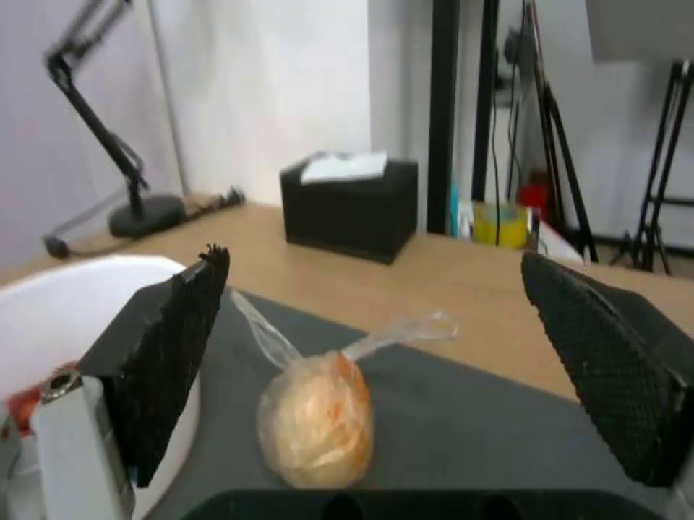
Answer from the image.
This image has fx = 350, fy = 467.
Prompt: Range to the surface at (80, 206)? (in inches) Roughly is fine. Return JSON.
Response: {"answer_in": 40}

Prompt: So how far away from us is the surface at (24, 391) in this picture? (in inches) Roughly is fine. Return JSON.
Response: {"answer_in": 13}

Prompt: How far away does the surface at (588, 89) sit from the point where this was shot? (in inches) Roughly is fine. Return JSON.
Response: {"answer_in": 85}

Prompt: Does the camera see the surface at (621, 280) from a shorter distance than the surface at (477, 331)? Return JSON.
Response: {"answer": false}

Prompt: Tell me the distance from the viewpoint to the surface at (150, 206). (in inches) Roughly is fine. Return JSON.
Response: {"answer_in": 29}

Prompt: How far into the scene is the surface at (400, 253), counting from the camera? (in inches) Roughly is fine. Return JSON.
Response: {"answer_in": 22}

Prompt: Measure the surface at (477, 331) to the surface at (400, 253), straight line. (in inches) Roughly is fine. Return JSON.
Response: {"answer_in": 7}

